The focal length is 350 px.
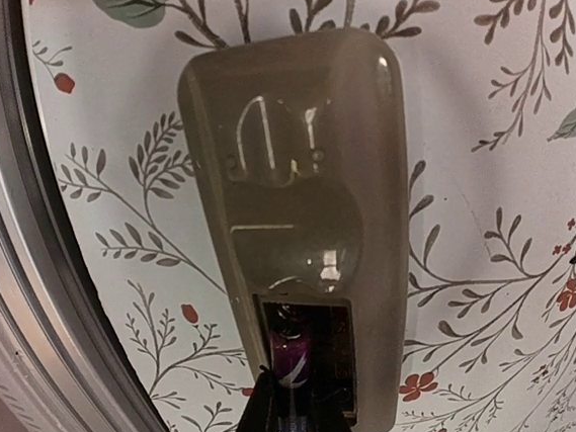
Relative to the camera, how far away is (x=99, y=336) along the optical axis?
134 millimetres

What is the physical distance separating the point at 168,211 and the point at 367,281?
6.2 centimetres

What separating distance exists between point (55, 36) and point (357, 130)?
9.5 cm

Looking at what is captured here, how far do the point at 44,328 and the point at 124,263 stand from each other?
7.3cm

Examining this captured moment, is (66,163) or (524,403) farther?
(524,403)

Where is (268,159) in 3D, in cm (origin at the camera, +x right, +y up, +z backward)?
(-0.4, 1.1, -6.5)

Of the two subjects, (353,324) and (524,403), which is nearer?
(353,324)

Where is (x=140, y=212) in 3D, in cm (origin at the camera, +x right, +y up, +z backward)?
(-4.6, 0.1, -10.1)

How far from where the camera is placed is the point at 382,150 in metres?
0.064

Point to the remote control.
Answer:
(307, 169)

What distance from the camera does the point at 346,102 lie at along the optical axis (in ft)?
0.196

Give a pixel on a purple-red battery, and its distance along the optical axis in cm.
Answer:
(293, 357), 7.9 cm

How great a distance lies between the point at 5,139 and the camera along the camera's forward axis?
0.097 meters

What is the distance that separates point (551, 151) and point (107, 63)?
0.134m

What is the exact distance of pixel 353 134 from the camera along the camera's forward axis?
62mm

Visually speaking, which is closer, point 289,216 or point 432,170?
point 289,216

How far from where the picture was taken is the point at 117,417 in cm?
15.3

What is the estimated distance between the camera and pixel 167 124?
89 millimetres

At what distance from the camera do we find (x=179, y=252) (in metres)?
0.105
